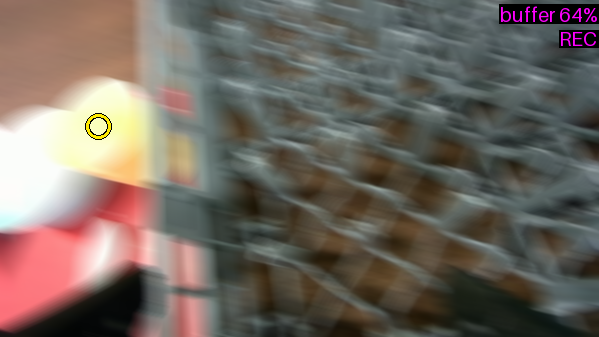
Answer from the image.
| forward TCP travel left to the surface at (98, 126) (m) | 0.172 |
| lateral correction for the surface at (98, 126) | left |
